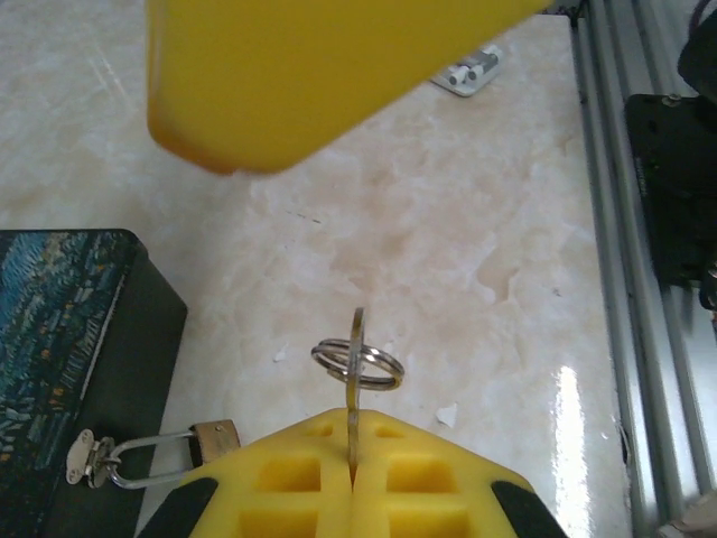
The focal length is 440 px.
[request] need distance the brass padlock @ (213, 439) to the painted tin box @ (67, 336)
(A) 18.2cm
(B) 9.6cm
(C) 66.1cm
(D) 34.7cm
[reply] (B) 9.6cm
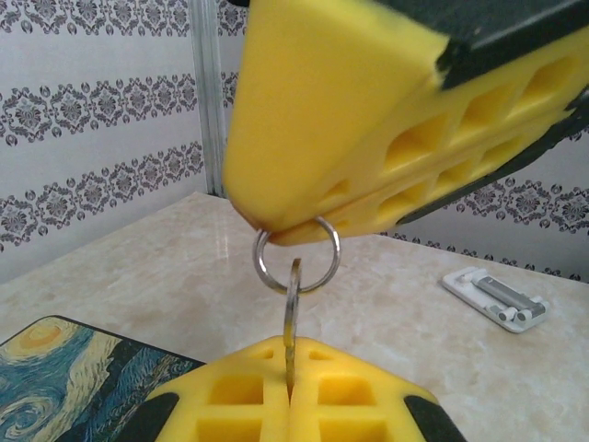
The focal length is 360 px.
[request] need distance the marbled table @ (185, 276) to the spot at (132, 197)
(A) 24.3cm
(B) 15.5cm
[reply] (A) 24.3cm
